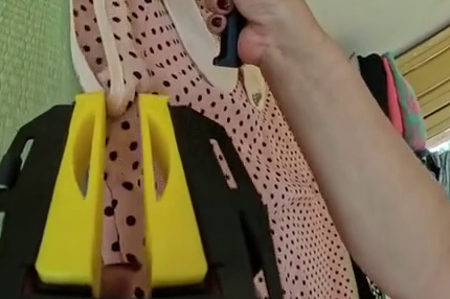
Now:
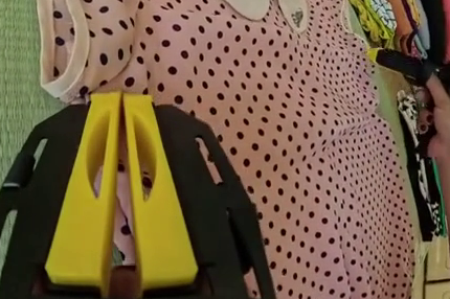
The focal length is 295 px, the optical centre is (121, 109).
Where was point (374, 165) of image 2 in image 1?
[317, 235]
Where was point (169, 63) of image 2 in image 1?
hidden
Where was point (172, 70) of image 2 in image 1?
hidden
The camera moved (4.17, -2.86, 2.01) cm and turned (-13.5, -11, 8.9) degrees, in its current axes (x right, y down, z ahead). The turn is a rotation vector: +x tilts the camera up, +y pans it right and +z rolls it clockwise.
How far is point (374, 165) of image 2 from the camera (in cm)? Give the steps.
In image 1: (317, 235)
Lens distortion: too large to triangulate
Depth by eye ~ 37.9 cm
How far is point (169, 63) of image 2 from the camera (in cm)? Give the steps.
In image 1: hidden, so can't triangulate
Depth by eye ~ 22.9 cm
